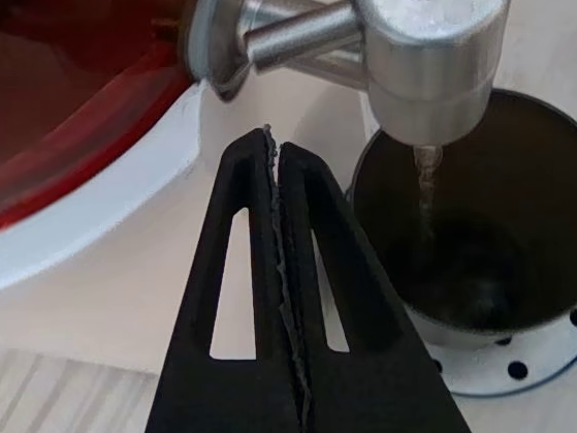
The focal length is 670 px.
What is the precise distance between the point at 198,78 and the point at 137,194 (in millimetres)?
28

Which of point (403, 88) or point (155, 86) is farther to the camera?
point (155, 86)

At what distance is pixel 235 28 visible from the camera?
0.460ft

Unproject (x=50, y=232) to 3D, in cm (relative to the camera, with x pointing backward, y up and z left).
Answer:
(-13.8, -0.3, 5.1)

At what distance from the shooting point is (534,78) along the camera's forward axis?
39.2cm

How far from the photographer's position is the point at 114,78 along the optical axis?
5.41 inches

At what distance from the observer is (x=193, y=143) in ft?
0.455

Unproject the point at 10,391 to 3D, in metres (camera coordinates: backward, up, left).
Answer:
(-0.382, -0.103, 0.163)

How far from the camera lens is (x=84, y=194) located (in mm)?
139

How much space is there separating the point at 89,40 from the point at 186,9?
21 mm

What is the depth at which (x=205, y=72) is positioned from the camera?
0.139 metres

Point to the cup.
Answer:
[485, 217]

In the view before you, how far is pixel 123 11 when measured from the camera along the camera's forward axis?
13.0 centimetres

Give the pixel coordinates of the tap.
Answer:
(431,26)

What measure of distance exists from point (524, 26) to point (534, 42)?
0.039 feet

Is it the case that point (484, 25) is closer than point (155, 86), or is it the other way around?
point (484, 25)

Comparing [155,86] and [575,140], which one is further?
[575,140]

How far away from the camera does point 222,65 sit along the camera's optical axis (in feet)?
0.465

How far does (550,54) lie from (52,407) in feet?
1.137
